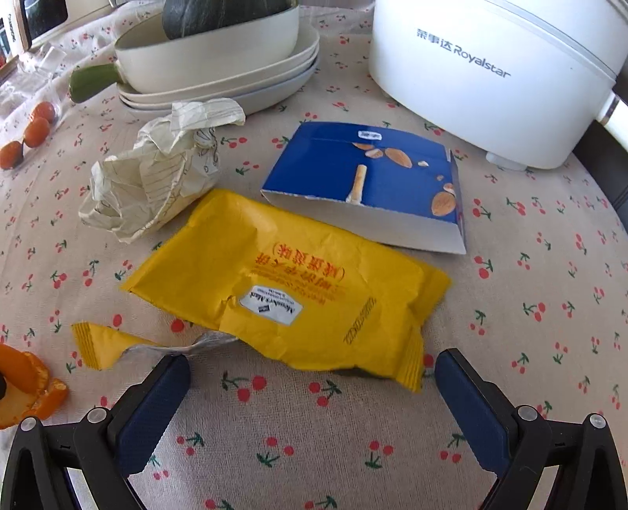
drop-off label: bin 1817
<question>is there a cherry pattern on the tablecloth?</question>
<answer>yes, the cloth is printed with little red cherries.</answer>
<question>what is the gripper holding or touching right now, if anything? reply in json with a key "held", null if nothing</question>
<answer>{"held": null}</answer>
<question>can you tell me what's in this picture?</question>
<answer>a gripper is over a cherry-print tablecloth with a yellow packet, a blue and white box, crumpled paper, stacked white dishes and a white royalstar appliance on it.</answer>
<question>How big is the depth gap between the spot at (439, 62) and the yellow wrapper at (290, 283) (centimetres)? Roughly is fine. Leave out the unit.</question>
<answer>3</answer>
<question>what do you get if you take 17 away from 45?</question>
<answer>45 minus 17 is 28.</answer>
<question>Looking at this photo, what's the depth of the spot at (95, 304) (centimetres)? Roughly is fine. Leave out the unit.</question>
<answer>12</answer>
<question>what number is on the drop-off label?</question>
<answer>bin 1817</answer>
<question>Which one is deeper in the image, the spot at (387, 133) or the spot at (197, 144)?</question>
<answer>spot at (387, 133)</answer>
